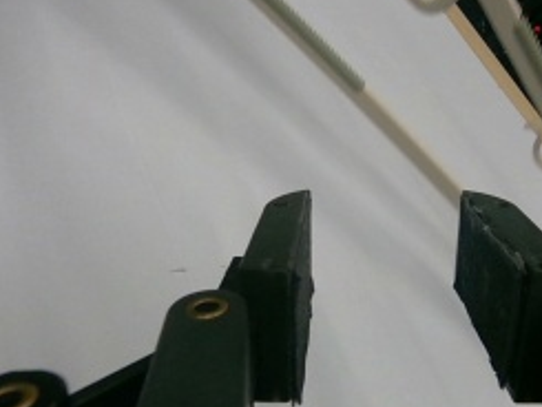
Input: Along the optical axis, what's the offset from the spot at pixel column 512, row 310 to the spot at pixel column 202, row 71?
Output: 20.0 centimeters.
Input: What's the distance between the spot at pixel column 286, row 301 and the spot at pixel column 206, row 85?
Output: 21.2 centimeters.
Input: In this image, which is closer: the spot at pixel column 14, row 326 or the spot at pixel column 206, row 85?
Output: The spot at pixel column 14, row 326.
Input: If you measured from the camera, would the spot at pixel column 102, row 244 or the spot at pixel column 286, row 301 be closer?
Output: The spot at pixel column 286, row 301.
